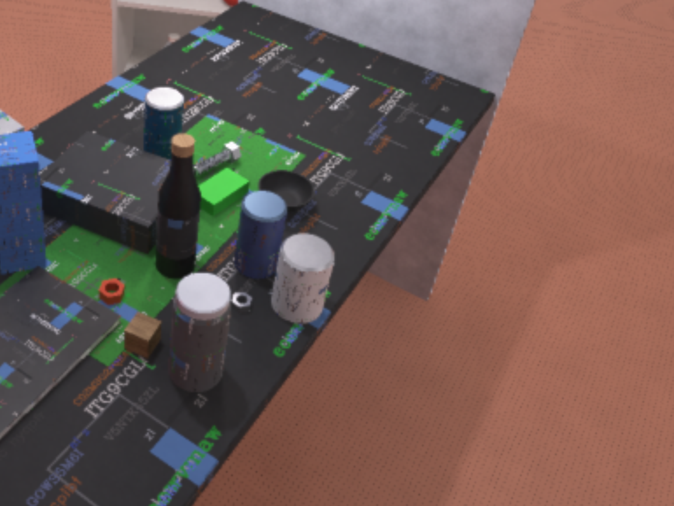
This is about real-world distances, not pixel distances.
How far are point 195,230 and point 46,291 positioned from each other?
224 millimetres

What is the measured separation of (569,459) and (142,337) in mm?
1176

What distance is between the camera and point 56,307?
1.020 meters

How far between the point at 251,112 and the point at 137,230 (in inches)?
17.41

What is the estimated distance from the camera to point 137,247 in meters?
1.137

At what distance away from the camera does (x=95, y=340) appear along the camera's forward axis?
0.995 meters

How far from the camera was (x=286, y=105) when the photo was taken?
1.500 m

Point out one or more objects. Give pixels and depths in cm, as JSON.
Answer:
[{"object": "block", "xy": [223, 191], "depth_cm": 123.6}, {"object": "can", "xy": [161, 121], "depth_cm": 123.2}, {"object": "bottle", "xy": [179, 212], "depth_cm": 102.7}]

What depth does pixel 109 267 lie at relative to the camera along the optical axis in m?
1.107

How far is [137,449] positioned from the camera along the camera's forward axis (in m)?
0.917

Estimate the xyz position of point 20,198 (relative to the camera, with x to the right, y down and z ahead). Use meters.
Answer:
(-0.422, -0.068, 0.979)

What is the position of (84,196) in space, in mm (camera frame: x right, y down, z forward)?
(-380, -81, 1121)

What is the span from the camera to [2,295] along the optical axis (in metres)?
1.015

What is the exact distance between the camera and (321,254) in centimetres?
105.2

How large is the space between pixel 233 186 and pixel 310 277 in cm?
28.8
